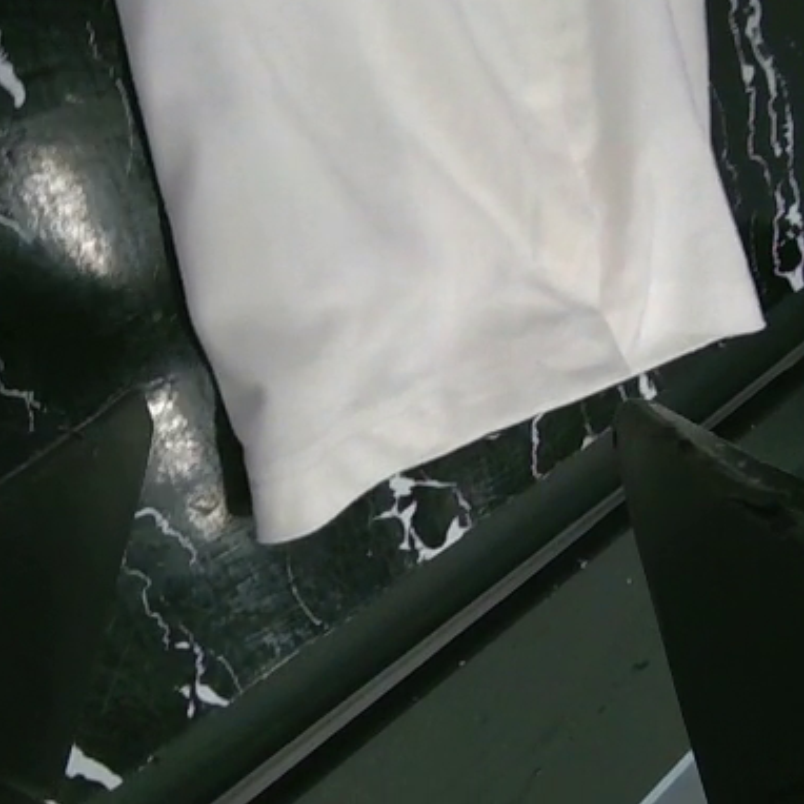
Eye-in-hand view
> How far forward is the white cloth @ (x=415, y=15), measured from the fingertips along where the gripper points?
13.8 centimeters in the pointing direction.
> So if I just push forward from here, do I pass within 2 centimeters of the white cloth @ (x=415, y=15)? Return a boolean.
true
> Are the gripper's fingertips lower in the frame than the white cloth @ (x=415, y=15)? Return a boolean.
True.
